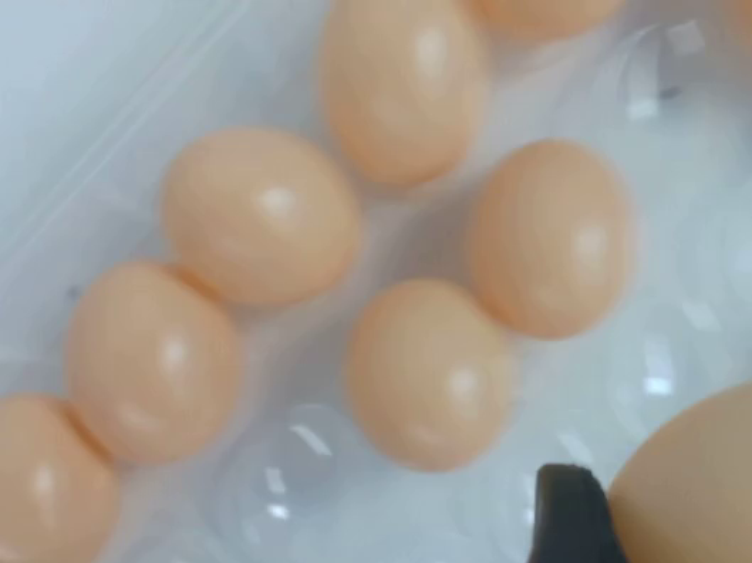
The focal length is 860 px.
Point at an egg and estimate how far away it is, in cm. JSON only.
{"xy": [152, 349], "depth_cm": 22.1}
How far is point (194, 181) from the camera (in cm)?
21.9
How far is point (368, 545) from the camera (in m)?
0.249
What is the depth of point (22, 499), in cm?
22.0
